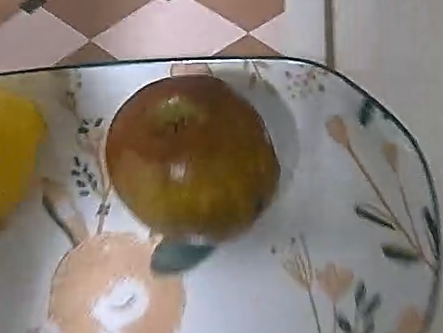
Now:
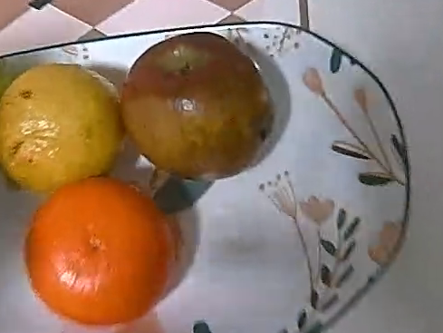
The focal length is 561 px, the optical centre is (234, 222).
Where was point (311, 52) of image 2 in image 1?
[337, 97]
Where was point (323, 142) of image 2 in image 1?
[346, 202]
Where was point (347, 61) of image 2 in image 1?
[378, 113]
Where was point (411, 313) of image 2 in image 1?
out of view
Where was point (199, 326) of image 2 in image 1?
out of view
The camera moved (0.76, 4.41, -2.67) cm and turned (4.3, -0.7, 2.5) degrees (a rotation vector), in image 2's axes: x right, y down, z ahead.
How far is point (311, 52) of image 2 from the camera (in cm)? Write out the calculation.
In image 1: (337, 97)
Lens distortion: too large to triangulate
Depth by eye ≈ 25.5 cm
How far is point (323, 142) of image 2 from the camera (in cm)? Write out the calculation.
In image 1: (346, 202)
Lens distortion: small
Without the rotation = (346, 202) rotated by (-4.3, 0.7, -2.5) degrees = (353, 239)
Shift in y = 239 - 142 = 97 px
Pixels from centre = 239 - 222 = 17 px
Depth = (focal length * move down - pixels from centre * move ahead) / shift = (561 * 4.41 - 17 * (-2.67)) / 97 = (2474.01 - (-45.39)) / 97 = 2519.4 / 97 = 26.0 cm
